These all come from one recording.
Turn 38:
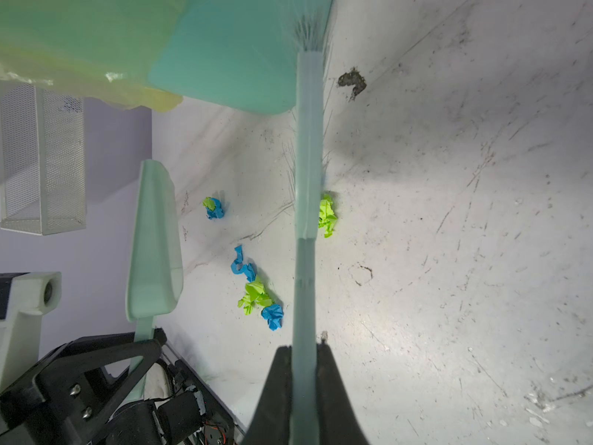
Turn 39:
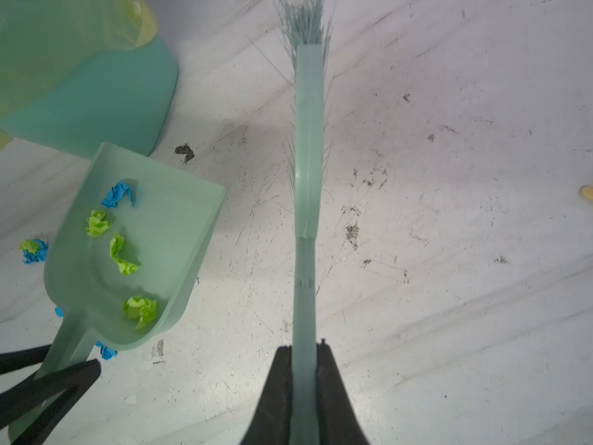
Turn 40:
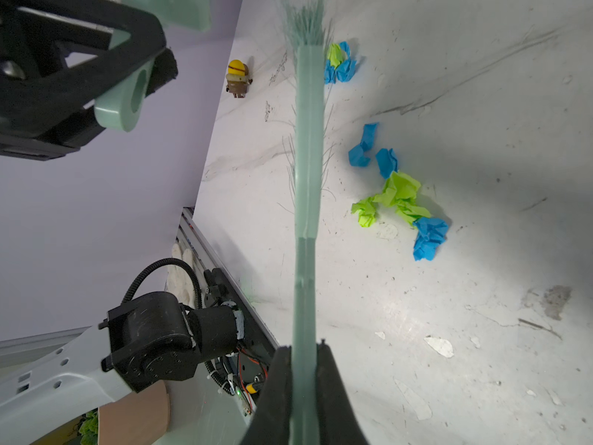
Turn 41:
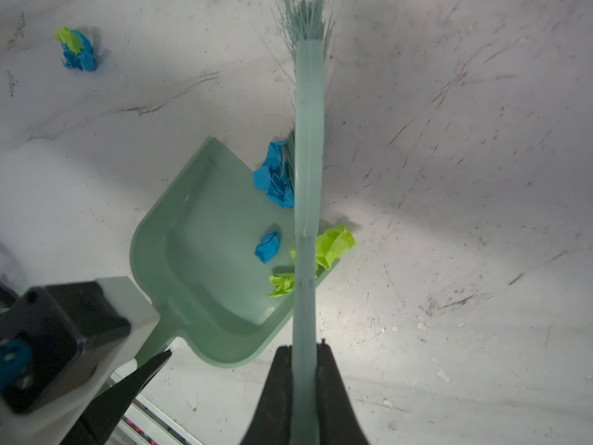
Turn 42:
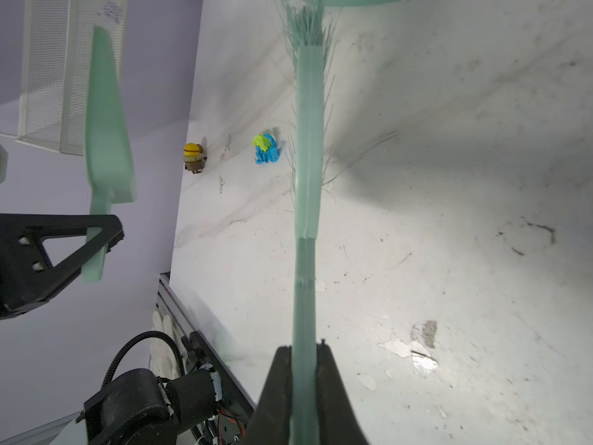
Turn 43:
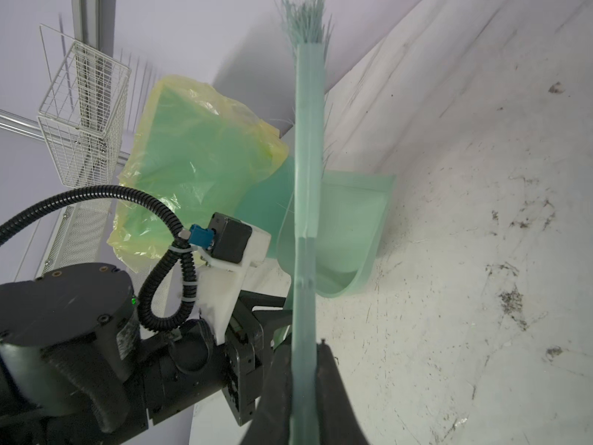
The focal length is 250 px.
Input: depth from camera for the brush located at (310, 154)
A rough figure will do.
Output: 4 inches.
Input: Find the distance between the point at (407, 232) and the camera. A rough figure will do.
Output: 11 inches.
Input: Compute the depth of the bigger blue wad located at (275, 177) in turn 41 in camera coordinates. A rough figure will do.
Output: 8 inches.
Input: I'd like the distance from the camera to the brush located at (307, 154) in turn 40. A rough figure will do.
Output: 4 inches.
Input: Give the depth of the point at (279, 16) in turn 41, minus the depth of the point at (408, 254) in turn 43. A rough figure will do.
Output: -3 inches.
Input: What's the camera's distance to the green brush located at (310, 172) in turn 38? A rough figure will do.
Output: 4 inches.
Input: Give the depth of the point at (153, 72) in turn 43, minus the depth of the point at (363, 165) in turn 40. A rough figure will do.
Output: 11 inches.
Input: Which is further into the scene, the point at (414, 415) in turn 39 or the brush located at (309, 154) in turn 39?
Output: The point at (414, 415) in turn 39.
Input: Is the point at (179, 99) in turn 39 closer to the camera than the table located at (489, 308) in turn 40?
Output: No.
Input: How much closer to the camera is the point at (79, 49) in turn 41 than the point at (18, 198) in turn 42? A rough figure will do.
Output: 7 inches.
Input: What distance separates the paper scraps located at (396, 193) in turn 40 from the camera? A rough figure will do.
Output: 7 inches.
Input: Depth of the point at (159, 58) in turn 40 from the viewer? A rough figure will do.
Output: 6 inches.
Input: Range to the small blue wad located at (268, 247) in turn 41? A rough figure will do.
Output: 8 inches.
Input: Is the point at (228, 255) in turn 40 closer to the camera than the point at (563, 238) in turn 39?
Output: No.
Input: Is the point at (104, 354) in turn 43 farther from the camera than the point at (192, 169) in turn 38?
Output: No.
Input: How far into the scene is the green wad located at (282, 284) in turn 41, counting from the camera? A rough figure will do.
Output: 8 inches.
